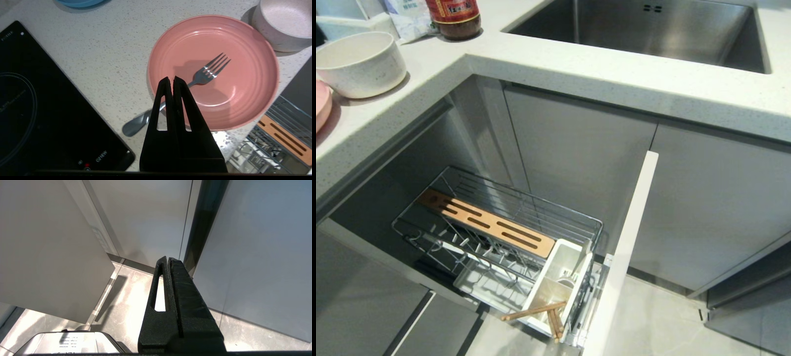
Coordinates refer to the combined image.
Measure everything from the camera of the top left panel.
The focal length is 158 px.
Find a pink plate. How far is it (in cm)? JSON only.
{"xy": [246, 98], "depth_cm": 24.7}
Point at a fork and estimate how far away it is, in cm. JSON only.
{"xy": [209, 71], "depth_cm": 27.0}
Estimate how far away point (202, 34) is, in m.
0.293
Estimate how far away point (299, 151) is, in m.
0.455
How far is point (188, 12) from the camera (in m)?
0.325
